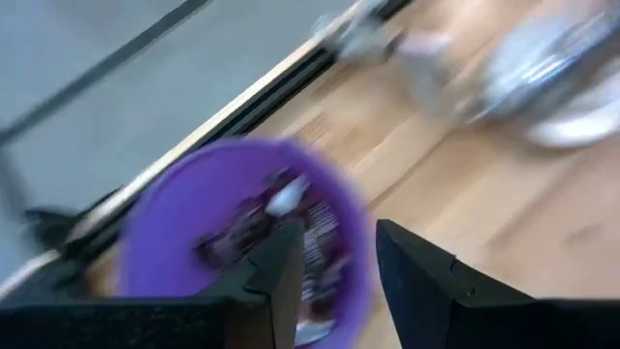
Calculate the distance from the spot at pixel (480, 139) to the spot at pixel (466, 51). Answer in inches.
3.8 in.
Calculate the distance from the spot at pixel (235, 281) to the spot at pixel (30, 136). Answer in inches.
69.0 in.
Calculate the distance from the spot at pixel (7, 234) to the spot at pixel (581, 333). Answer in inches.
67.5 in.
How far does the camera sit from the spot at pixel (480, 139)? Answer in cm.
29.9 cm.
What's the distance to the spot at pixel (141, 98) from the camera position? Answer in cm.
132.5 cm.
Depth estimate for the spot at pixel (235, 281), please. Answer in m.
0.064 m.
